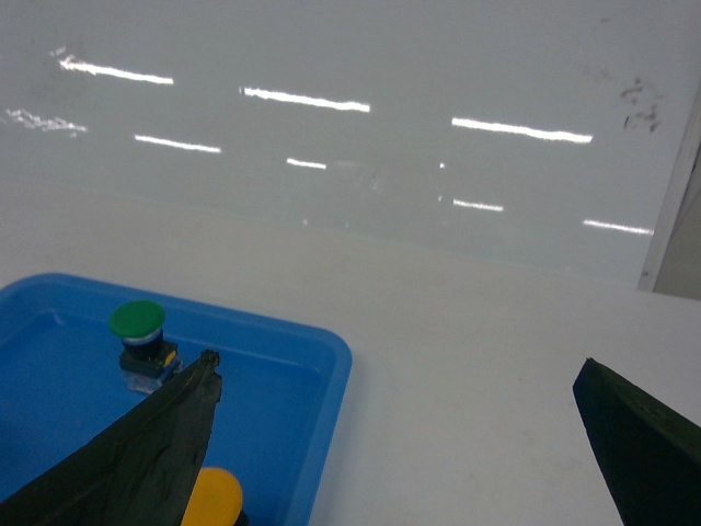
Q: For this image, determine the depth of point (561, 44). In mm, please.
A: Roughly 501 millimetres.
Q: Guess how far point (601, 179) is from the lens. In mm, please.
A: Roughly 530 millimetres.
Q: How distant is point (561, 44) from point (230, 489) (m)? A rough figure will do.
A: Roughly 0.56 metres.
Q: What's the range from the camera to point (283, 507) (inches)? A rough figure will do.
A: Roughly 11 inches.
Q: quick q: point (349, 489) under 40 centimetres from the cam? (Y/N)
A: Y.
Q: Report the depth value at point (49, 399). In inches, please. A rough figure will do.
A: Roughly 13 inches.
